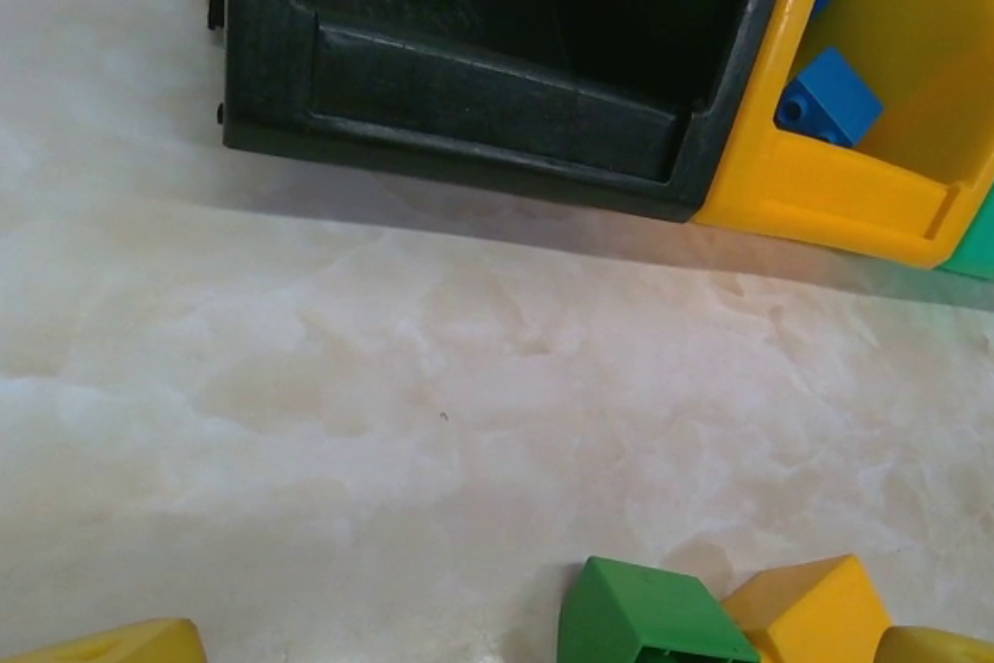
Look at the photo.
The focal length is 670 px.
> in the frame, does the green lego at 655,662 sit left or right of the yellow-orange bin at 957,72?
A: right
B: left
B
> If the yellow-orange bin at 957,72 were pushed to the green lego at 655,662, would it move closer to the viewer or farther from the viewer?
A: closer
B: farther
A
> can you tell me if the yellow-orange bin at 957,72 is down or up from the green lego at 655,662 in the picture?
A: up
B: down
A
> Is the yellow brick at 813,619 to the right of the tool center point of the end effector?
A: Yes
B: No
A
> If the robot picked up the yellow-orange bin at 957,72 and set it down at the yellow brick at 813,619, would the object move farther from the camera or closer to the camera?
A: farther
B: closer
B
